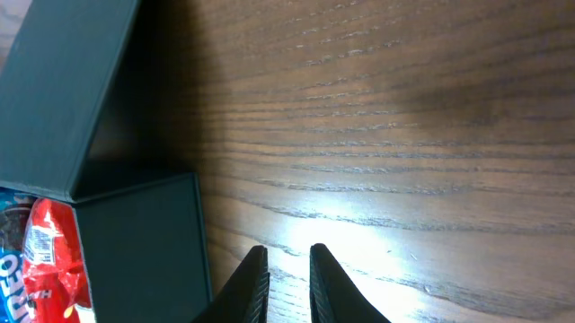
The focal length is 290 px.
lateral delta fingertips to the blue snack pack
In centimeters, please. Round it. Number only. Count right as positive. -> -22
In the direction the gripper is pointing, how far off is the blue snack pack in centimeters? Round it. Number only. -> 12
